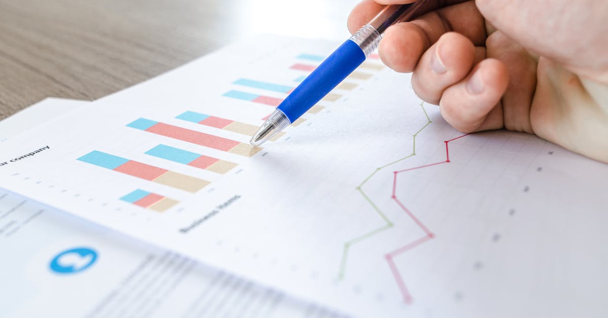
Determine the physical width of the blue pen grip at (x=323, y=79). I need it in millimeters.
10 millimeters
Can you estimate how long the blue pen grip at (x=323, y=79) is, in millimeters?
41 millimeters
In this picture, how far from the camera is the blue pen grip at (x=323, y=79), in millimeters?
329 millimeters
